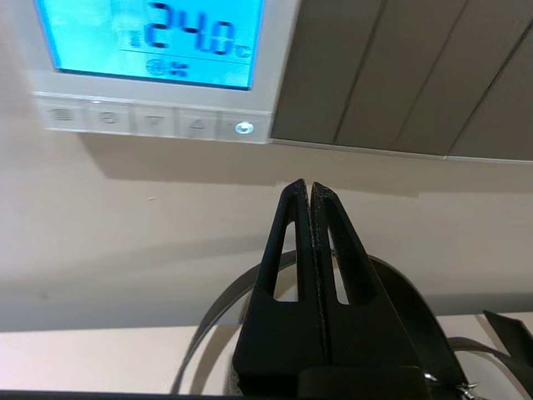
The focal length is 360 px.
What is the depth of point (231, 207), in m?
0.209
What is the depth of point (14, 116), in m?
0.147
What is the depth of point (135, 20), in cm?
10.9
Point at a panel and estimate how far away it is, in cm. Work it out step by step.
Location: (278, 56)
Edges: (26, 71), (283, 71)
Apparent span = 283 - 26 = 257 px
Actual span ≈ 8.4 cm
Distance from the camera = focal length * actual span / apparent span = 360 * 8.4 / 257 = 11.8 cm
